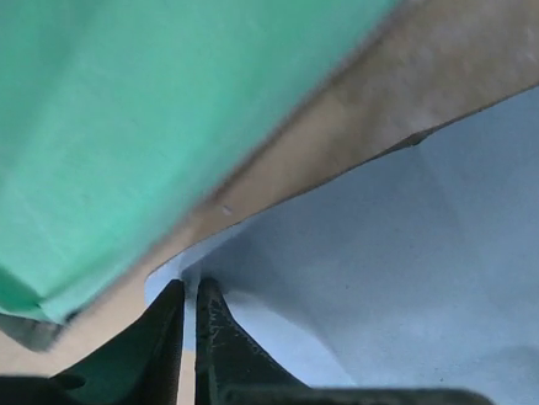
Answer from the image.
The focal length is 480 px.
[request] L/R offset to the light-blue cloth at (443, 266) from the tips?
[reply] 7 cm to the right
